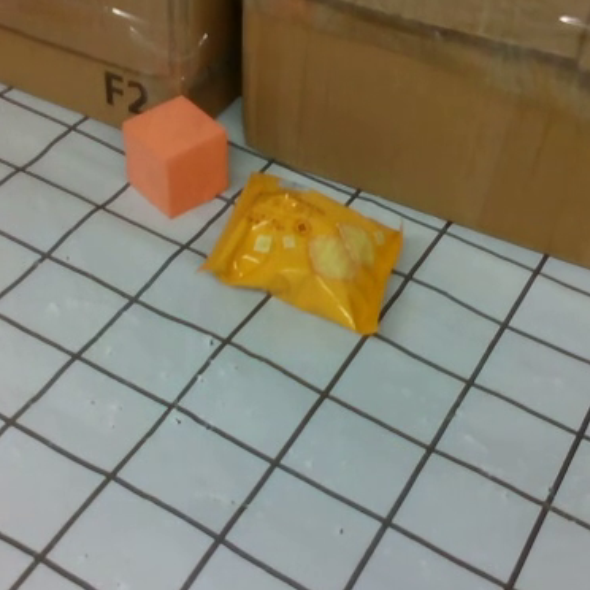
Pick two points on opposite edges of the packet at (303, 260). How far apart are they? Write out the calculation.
Real size ≈ 4.8 cm
Opposite edges: (288, 301), (327, 197)
Size in pixels = √((327 - 288)² + (301 - 197)²) = 111 px
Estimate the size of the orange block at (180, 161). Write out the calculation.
Real size ≈ 4.7 cm
Opposite edges: (155, 109), (200, 203)
Size in pixels = √((200 - 155)² + (203 - 109)²) = 104 px
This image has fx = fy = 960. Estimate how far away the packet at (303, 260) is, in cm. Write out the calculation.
Distance = focal length × real size / size in pixels = 960 × 4.8 / 111 = 41.5 cm
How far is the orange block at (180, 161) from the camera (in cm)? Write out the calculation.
Distance = focal length × real size / size in pixels = 960 × 4.7 / 104 = 43.4 cm
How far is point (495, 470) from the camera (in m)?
0.37
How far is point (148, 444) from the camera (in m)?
0.36
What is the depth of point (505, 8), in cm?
36.3
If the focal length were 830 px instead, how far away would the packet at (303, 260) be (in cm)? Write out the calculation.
Distance = focal length × real size / size in pixels = 830 × 4.8 / 111 = 35.9 cm
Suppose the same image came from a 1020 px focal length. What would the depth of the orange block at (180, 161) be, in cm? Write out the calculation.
Distance = focal length × real size / size in pixels = 1020 × 4.7 / 104 = 46.1 cm
